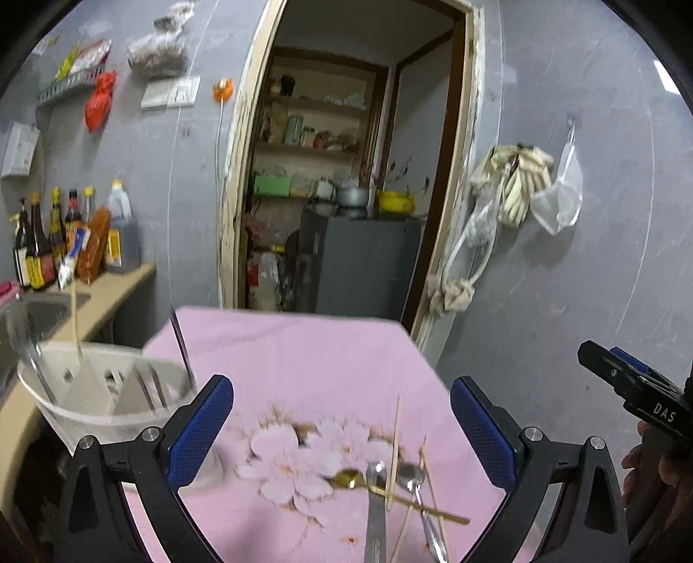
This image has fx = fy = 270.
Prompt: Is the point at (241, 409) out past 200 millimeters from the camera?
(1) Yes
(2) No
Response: (1)

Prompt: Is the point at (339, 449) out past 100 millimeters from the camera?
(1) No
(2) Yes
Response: (2)

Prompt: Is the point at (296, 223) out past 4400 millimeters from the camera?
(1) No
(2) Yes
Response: (1)

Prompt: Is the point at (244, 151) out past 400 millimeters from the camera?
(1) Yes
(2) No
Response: (1)

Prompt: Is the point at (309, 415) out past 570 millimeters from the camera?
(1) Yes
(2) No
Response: (2)

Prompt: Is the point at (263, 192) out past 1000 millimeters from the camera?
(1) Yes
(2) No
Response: (1)

